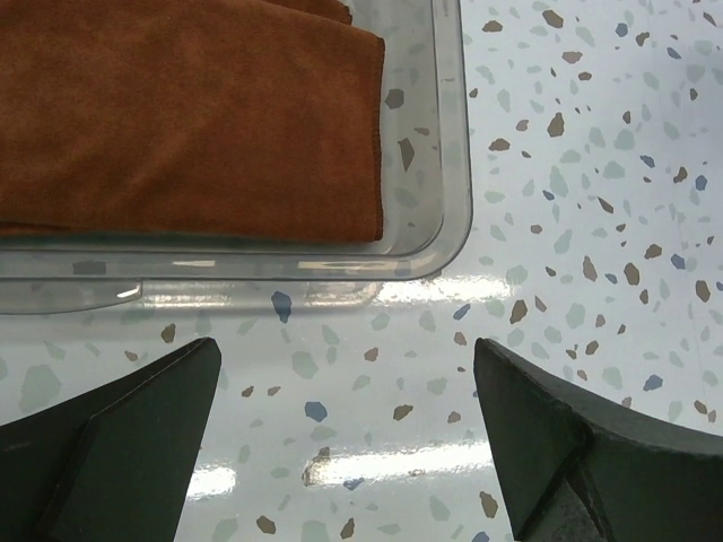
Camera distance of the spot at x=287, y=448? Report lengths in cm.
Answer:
approx. 28.5 cm
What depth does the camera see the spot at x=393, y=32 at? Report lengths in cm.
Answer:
approx. 35.0 cm
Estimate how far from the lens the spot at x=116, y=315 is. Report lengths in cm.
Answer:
approx. 27.6 cm
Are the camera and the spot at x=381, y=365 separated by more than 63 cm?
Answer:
no
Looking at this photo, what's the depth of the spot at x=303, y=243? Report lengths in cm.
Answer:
approx. 30.4 cm
